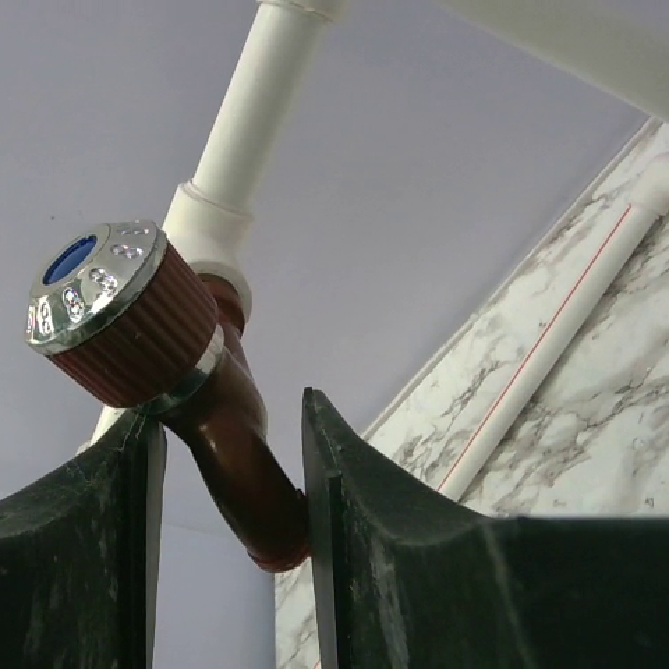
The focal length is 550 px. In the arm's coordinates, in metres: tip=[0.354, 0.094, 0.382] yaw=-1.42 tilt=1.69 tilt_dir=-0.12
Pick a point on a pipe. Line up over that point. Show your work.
Pipe: pixel (632, 62)
Where the gripper would land: right of the picture
Error right in the picture ≈ 0.126 m (as if seen from straight overhead; perspective puts the point's pixel left of the landing spot)
Error up in the picture ≈ 0.123 m
Picture right, in the arm's axes = (cos(yaw), sin(yaw)) = (cos(-1.42), sin(-1.42)) = (0.150, -0.989)
Picture up, in the arm's axes = (-sin(yaw), cos(yaw)) = (0.989, 0.150)
Move = error right * picture right + error up * picture up = 0.126 * (0.150, -0.989) + 0.123 * (0.989, 0.150) = (0.141, -0.106) m
New position = tip + move = (0.354, 0.094) + (0.141, -0.106) = (0.495, -0.012) m
Length of the move = sqrt(0.141^2 + (-0.106)^2) = 0.176 m
Lined up before moving (within 0.02 m)? 0.176 >= 0.02, so no
